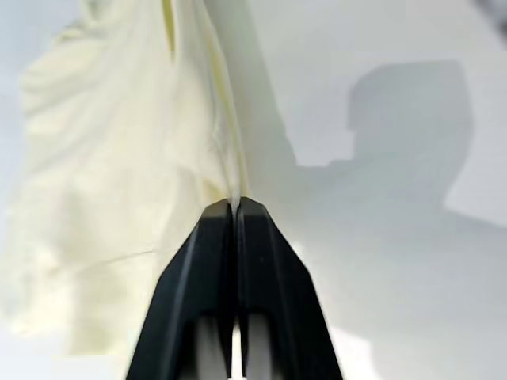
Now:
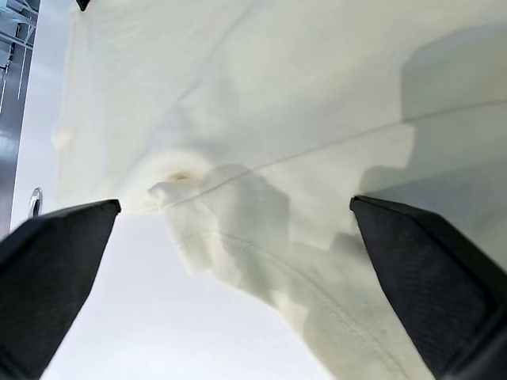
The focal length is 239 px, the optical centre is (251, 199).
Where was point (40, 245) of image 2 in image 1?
on the gripper
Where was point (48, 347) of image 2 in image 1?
on the gripper
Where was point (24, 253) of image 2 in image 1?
on the gripper
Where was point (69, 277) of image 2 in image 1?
on the gripper
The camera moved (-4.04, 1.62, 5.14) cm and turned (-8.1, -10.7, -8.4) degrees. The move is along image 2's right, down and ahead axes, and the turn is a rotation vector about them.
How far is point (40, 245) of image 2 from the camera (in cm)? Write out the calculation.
In image 1: it moves with the camera, so can't triangulate
Depth ~ 5.9 cm
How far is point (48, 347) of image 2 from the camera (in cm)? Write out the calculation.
In image 1: it moves with the camera, so can't triangulate
Depth ~ 6.1 cm
